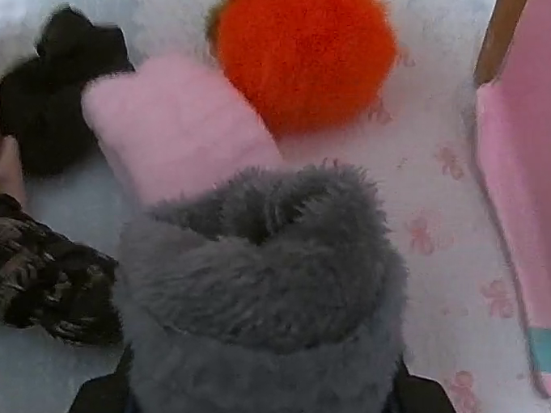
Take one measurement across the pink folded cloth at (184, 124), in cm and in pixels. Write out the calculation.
True span ≈ 5.2 cm
Edge pixels: (107, 157), (245, 100)
Span in pixels = √((245 − 107)² + (157 − 100)²) = 149 px
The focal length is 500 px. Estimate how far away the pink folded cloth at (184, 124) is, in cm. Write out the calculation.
Depth = focal length × true span ÷ span in pixels = 500 × 5.2 ÷ 149 = 17.4 cm
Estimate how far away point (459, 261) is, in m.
0.18
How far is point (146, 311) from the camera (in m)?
0.08
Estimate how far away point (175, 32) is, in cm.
24.2
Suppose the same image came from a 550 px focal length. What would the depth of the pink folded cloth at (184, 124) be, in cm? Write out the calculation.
Depth = focal length × true span ÷ span in pixels = 550 × 5.2 ÷ 149 = 19.2 cm
